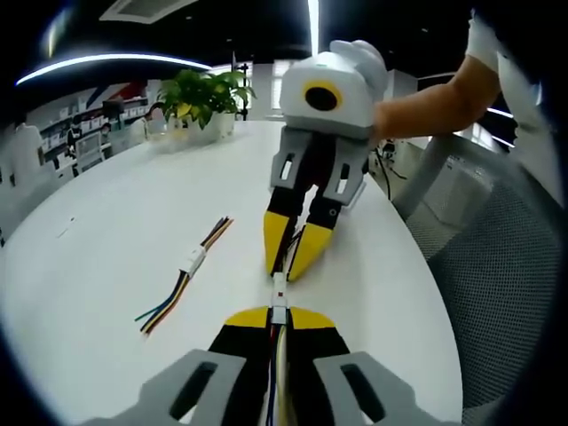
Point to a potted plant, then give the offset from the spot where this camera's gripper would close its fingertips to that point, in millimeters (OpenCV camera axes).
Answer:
(204,97), offset (-268, -485, 390)

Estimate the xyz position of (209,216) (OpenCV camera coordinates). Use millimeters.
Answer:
(-93, -4, 229)

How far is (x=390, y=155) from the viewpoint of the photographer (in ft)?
10.963

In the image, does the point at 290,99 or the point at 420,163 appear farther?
the point at 420,163

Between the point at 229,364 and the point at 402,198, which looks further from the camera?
the point at 402,198

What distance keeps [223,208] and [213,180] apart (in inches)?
4.38

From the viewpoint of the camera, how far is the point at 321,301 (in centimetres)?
13.8

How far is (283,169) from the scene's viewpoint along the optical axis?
15.5cm

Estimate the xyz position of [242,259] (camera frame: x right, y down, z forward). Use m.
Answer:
(-0.037, 0.037, 0.173)

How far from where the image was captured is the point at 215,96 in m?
0.531

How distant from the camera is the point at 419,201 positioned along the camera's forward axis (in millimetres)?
250

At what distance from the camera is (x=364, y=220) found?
0.241 meters

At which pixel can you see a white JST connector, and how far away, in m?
[280,297], 0.126 m

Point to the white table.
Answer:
(106, 266)

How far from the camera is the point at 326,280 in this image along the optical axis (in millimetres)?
156

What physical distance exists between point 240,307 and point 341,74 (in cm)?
17.3

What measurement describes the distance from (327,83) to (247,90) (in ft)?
2.288

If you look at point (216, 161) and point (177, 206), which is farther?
point (216, 161)

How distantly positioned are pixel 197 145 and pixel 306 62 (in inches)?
25.36

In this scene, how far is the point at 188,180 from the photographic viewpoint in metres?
0.329
